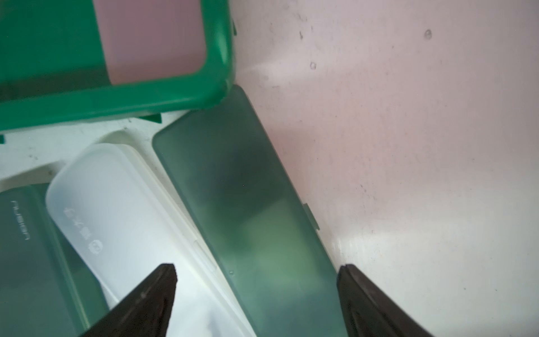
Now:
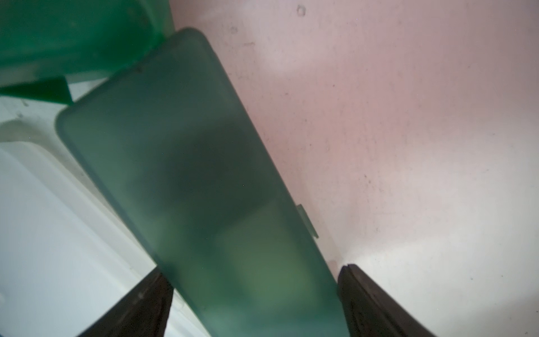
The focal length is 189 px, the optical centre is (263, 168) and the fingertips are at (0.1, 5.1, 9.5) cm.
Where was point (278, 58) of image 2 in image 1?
[295, 96]
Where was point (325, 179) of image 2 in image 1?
[328, 185]
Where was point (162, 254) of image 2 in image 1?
[205, 229]
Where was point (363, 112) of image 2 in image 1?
[359, 136]
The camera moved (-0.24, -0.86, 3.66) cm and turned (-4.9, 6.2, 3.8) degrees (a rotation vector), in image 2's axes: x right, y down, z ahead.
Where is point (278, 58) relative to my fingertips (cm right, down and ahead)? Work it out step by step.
Same point in image 1: (295, 96)
Lens distortion: small
Corrected for the turn = (295, 96) rotated by (4.9, -6.2, -3.8) degrees = (270, 76)
Disparity in y = 76 - 58 = 18 px
Pixels from centre = 76 - 168 = -92 px
Depth = (focal length * move down - pixels from centre * move ahead) / disparity = (189 * (-0.86) - (-92) * 3.66) / 18 = (-162.54 - (-336.72)) / 18 = 174.18 / 18 = 9.7 cm
Right of the camera ≈ 0.8 cm
Down from the camera ≈ -5.2 cm
From the fingertips = (right, down, depth) - fingertips = (0.8, -5.2, 9.7) - (0.1, 5.1, 9.5) = (0.7, -10.3, 0.2) cm
Between the fingers? no
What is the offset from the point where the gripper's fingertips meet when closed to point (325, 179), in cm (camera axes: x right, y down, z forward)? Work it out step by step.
Same point in image 1: (328, 185)
Lens distortion: small
Corrected for the turn = (328, 185) rotated by (4.9, -6.2, -3.8) degrees = (306, 165)
Disparity in x = 306 - 325 = -19 px
Pixels from centre = 306 - 263 = 43 px
Depth = (focal length * move right - pixels from centre * move ahead) / disparity = (189 * (-0.24) - 43 * 3.66) / (-19) = (-45.36 - 157.38) / (-19) = -202.74 / (-19) = 10.7 cm
Right of the camera = (x - centre x) * depth / focal length = (325 - 263) * 10.7 / 189 = 3.5 cm
Down from the camera = (y - centre y) * depth / focal length = (179 - 168) * 10.7 / 189 = 0.6 cm
From the fingertips = (right, down, depth) - fingertips = (3.5, 0.6, 10.7) - (0.1, 5.1, 9.5) = (3.4, -4.5, 1.2) cm
Between the fingers? no
